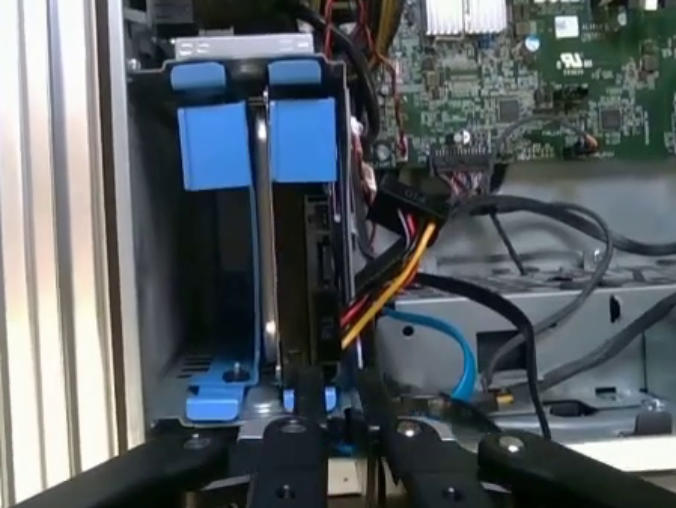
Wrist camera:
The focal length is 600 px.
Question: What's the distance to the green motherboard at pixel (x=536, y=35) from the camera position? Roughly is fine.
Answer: 33 centimetres.

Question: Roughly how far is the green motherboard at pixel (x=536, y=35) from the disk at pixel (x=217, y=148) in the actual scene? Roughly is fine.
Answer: 23 centimetres.

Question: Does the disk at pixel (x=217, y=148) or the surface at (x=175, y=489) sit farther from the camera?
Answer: The disk at pixel (x=217, y=148).

